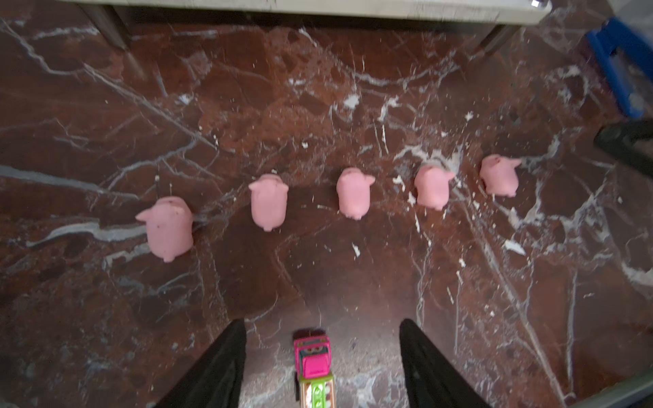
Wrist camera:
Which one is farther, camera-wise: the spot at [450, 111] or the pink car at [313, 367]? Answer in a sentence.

Out of the spot at [450, 111] and the pink car at [313, 367], the one further from the camera is the spot at [450, 111].

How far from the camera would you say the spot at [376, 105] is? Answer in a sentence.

The camera sees the spot at [376, 105] at a depth of 27.1 cm.

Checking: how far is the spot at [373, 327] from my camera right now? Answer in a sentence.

Measured from the camera, the spot at [373, 327] is 21.2 cm away.

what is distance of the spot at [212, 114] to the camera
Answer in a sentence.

Judging by eye, the spot at [212, 114] is 22.8 cm from the camera.

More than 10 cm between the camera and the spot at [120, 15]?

Yes

